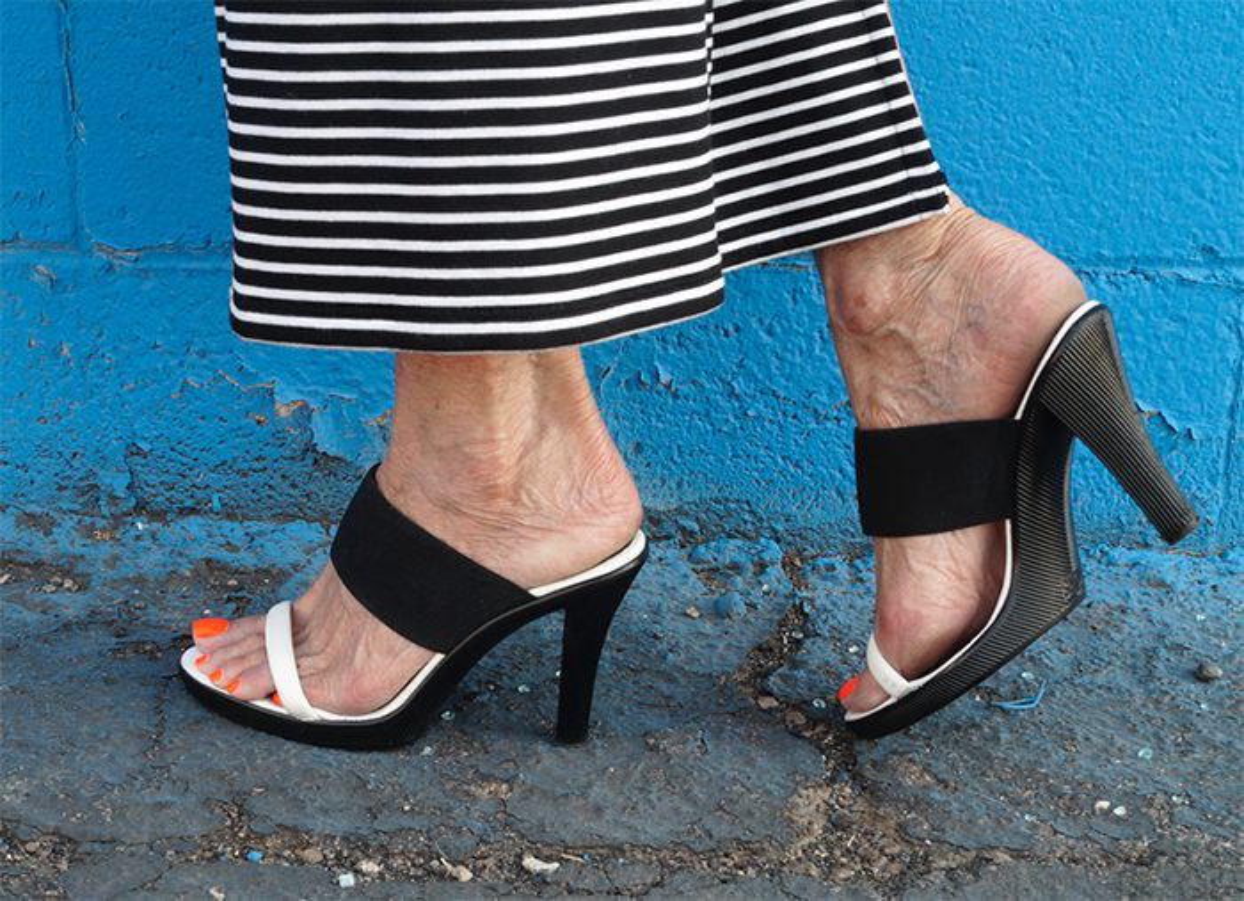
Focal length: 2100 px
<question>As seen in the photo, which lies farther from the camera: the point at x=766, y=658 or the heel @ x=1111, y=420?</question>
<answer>the point at x=766, y=658</answer>
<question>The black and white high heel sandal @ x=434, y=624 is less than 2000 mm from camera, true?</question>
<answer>yes</answer>
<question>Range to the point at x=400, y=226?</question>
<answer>roughly 87.2 cm</answer>
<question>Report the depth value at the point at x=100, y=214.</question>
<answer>roughly 127.3 cm</answer>
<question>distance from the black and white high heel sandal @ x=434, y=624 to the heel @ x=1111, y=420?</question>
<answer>roughly 34.3 cm</answer>
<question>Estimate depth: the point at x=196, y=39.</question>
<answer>roughly 123.8 cm</answer>
